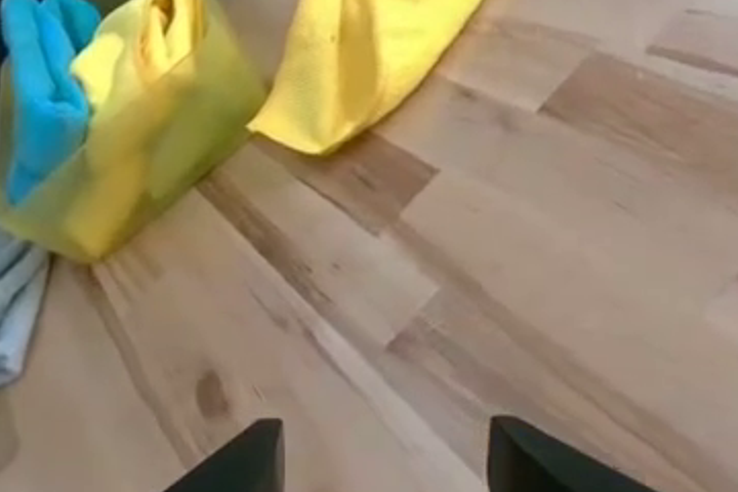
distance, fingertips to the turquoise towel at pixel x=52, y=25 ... 0.44 metres
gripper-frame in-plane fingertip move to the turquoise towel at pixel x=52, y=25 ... 0.19 metres to the left; 0.09 metres up
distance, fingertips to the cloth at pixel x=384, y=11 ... 0.31 metres
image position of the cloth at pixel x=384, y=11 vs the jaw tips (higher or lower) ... higher
